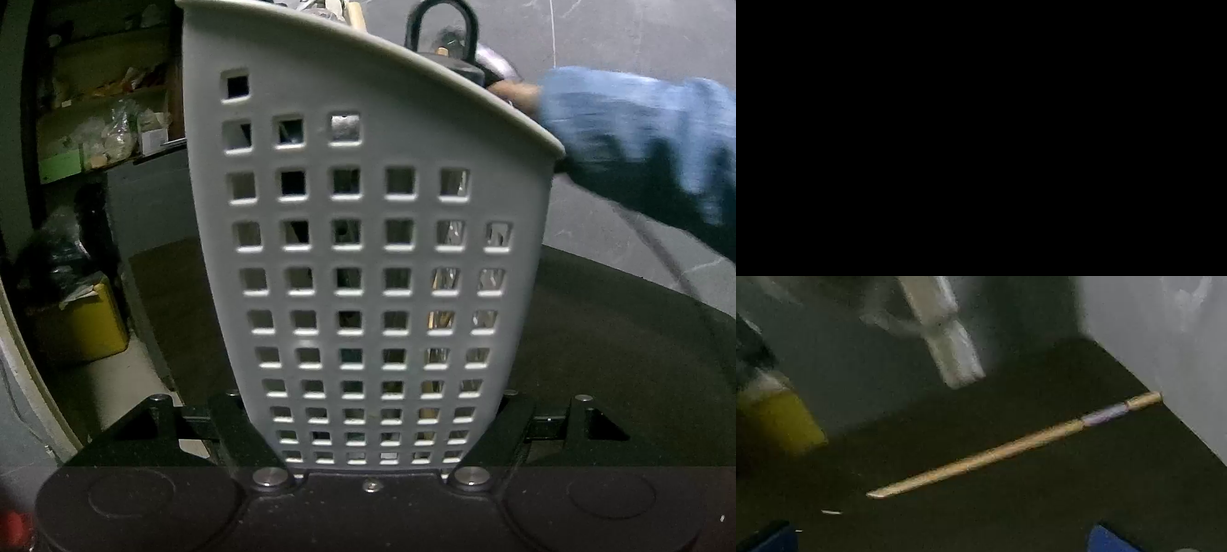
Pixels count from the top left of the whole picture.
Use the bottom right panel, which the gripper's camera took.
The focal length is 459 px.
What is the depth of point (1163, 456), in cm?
29.1
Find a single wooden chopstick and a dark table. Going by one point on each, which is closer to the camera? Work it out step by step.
Single wooden chopstick: at (1017, 444), depth ~ 35.5 cm
Dark table: at (999, 542), depth ~ 29.2 cm
Depths: 29.2 < 35.5
Closer to the camera: dark table
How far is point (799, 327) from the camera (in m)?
1.021
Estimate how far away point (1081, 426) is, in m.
0.343
